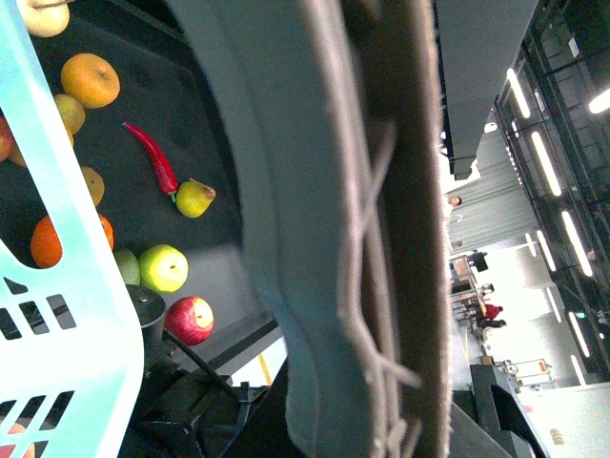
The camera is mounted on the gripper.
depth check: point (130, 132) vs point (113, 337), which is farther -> point (130, 132)
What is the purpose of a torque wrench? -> A torque wrench is used to tighten a fastener to a specified torque.
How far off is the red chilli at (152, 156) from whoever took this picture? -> 70.8 centimetres
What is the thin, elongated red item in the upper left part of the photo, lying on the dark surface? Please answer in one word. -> Chilli
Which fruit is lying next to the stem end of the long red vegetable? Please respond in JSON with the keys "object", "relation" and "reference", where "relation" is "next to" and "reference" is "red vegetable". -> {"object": "pear", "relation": "next to", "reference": "red vegetable"}
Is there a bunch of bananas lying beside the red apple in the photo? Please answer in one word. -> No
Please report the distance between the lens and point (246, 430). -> 6.3 centimetres
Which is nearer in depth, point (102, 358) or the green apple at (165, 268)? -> point (102, 358)
